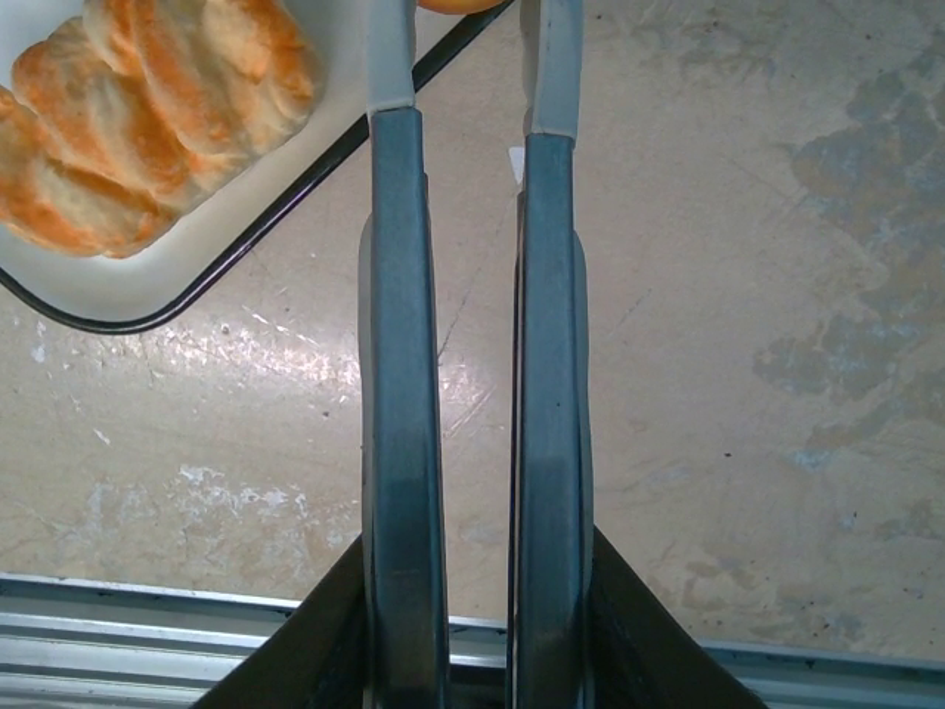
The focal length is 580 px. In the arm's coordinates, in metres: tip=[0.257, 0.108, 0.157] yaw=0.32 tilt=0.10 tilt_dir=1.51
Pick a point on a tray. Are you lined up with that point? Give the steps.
Tray: at (107, 296)
Where the gripper would land: (468, 289)
Offset right in the image ~ -0.145 m
Offset up in the image ~ 0.002 m
Image right, in the arm's axes = (cos(yaw), sin(yaw)) = (cos(0.32), sin(0.32)) = (0.949, 0.315)
Image up, in the arm's axes = (-sin(yaw), cos(yaw)) = (-0.315, 0.949)
Move = offset right * image right + offset up * image up = -0.145 * (0.949, 0.315) + 0.002 * (-0.315, 0.949) = (-0.138, -0.044) m
Target = tip + move = (0.257, 0.108) + (-0.138, -0.044) = (0.119, 0.064) m
Distance to move = sqrt((-0.138)**2 + (-0.044)**2) = 0.145 m
Lined up (within 0.02 m)? 0.145 >= 0.02, so no
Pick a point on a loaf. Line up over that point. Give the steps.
Loaf: at (152, 99)
Where the gripper would land: (468, 289)
Offset right in the image ~ -0.090 m
Offset up in the image ~ 0.072 m
Image right, in the arm's axes = (cos(yaw), sin(yaw)) = (cos(0.32), sin(0.32)) = (0.949, 0.315)
Image up, in the arm's axes = (-sin(yaw), cos(yaw)) = (-0.315, 0.949)
Move = offset right * image right + offset up * image up = -0.090 * (0.949, 0.315) + 0.072 * (-0.315, 0.949) = (-0.108, 0.040) m
Target = tip + move = (0.257, 0.108) + (-0.108, 0.040) = (0.149, 0.148) m
Distance to move = sqrt((-0.108)**2 + 0.040**2) = 0.115 m
Already lined up (within 0.02 m)? 0.115 >= 0.02, so no
